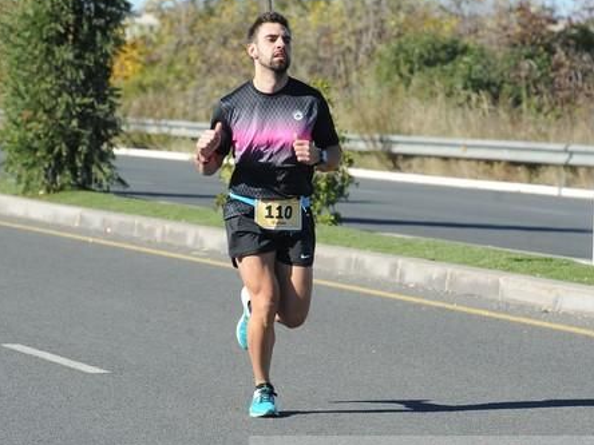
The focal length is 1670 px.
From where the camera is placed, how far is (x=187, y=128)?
120ft

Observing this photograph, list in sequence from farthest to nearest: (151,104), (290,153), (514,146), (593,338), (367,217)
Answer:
1. (151,104)
2. (514,146)
3. (367,217)
4. (593,338)
5. (290,153)

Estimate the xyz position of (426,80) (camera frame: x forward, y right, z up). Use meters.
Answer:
(35.09, 2.71, 2.97)

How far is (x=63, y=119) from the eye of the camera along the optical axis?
20998 millimetres

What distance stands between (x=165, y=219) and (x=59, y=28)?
15.6ft

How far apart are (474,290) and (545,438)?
510 cm

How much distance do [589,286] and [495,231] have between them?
7.10 metres

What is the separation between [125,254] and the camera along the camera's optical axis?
15708 millimetres

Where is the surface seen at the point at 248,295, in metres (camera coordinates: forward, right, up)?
(8.40, -0.24, -0.37)

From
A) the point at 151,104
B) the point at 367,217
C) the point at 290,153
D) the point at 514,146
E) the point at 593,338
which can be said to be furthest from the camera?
the point at 151,104

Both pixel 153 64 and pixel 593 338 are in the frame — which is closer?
pixel 593 338

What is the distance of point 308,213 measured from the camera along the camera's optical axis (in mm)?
8273

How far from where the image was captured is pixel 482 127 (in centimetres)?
3085

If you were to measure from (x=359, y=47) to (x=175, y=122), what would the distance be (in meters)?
8.17

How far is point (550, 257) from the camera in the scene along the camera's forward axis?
13953 millimetres

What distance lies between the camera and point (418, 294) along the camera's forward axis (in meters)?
12.9

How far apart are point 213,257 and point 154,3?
33.9 m

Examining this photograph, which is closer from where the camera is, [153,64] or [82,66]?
[82,66]

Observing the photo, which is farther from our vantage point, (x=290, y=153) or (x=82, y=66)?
(x=82, y=66)

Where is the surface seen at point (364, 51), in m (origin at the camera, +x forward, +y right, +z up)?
(43.66, 1.76, 4.46)

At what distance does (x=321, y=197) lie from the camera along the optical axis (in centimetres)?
1698

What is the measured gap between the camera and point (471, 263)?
43.6 ft

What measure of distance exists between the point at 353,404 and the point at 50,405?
154 centimetres
